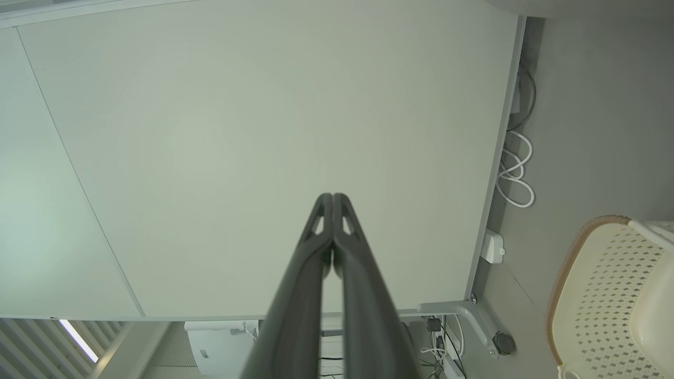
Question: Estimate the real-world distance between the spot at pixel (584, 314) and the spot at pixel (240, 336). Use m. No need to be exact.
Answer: I get 1.15 metres.

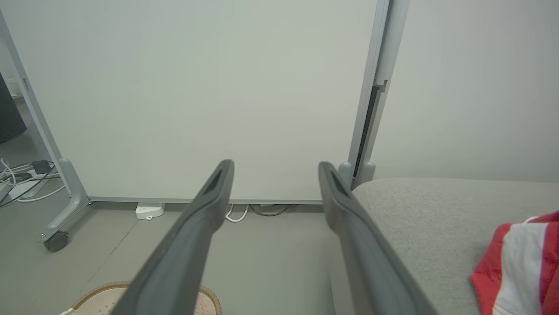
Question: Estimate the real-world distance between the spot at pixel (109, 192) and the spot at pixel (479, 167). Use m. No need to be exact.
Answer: I get 1.30 metres.

